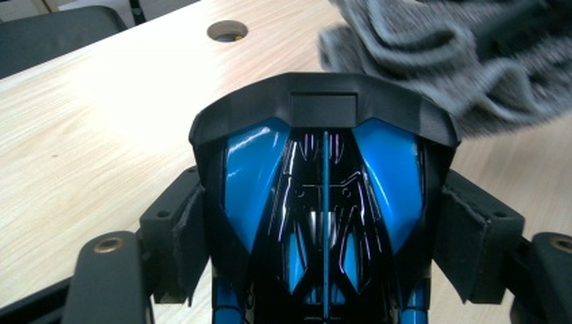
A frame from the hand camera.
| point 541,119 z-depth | 5.8 in. |
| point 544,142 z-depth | 10.6 in. |
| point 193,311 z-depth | 6.9 in. |
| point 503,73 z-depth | 5.6 in. |
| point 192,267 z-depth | 2.8 in. |
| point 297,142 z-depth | 2.9 in. |
